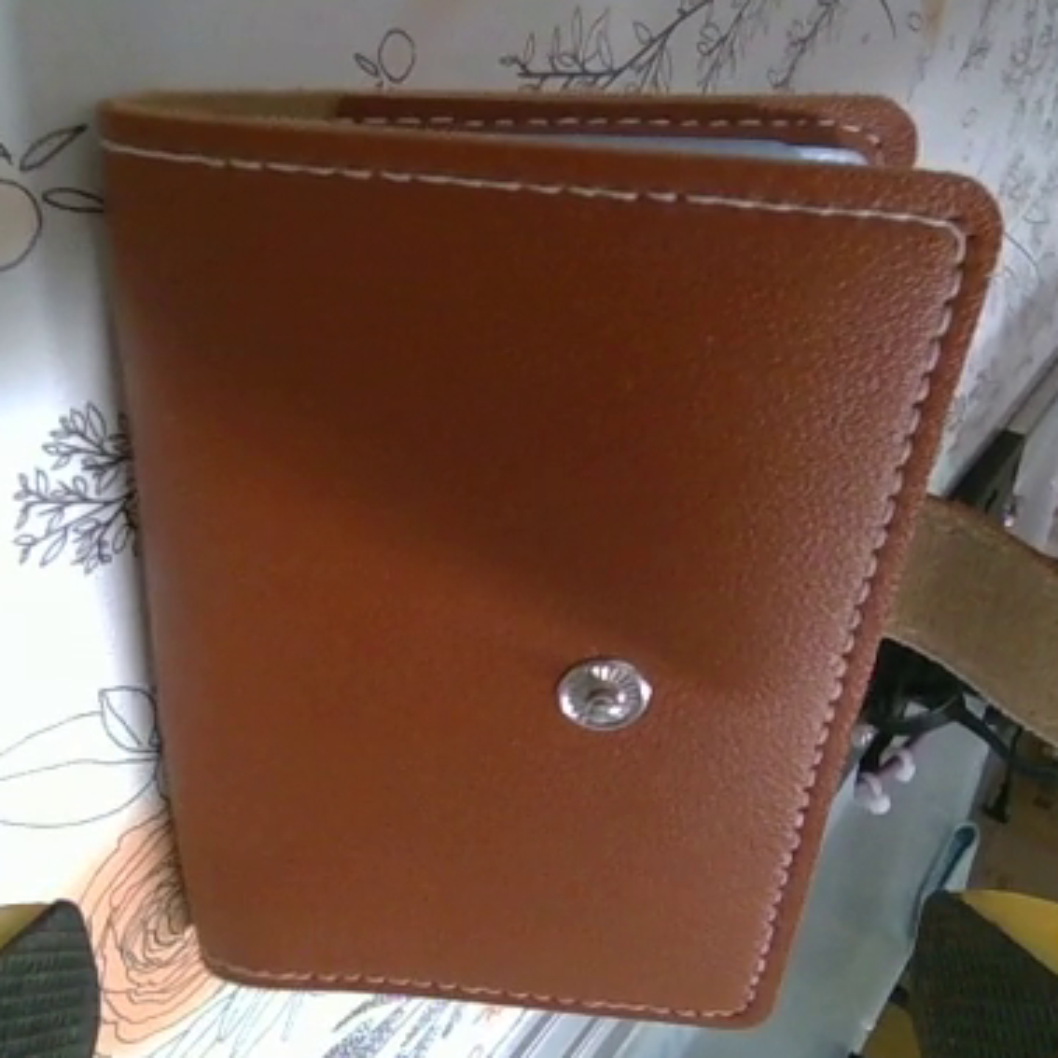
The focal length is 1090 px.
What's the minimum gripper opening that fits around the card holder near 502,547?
7.2 cm

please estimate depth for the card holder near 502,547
10.2 cm

